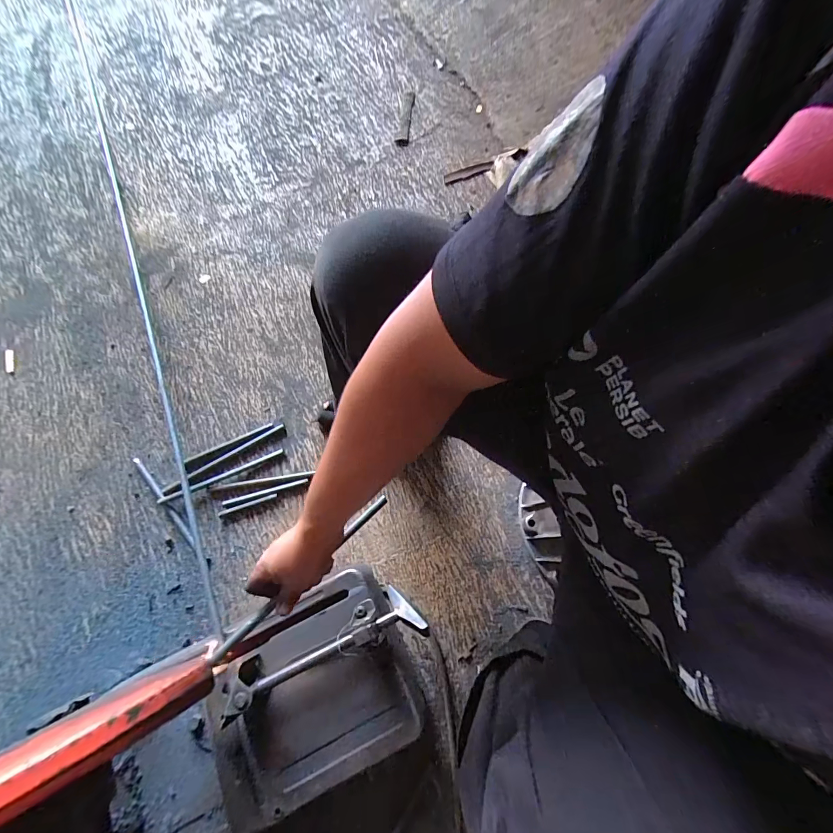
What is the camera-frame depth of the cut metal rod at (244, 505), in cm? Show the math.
Opposite edges: (218, 516), (275, 492)
Actual span across the view ≈ 11.9 cm
Apparent span = sqrt((275 - 218)^2 + (516 - 492)^2) = 62 px
Focal length ≈ 370 px
Depth = focal length * actual span / apparent span = 370 * 11.9 / 62 = 71.0 cm
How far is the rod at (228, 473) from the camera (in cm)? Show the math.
Opposite edges: (157, 502), (285, 452)
Actual span across the view ≈ 26.7 cm
Apparent span = sqrt((285 - 157)^2 + (502 - 452)^2) = 137 px
Depth = focal length * actual span / apparent span = 370 * 26.7 / 137 = 72.1 cm
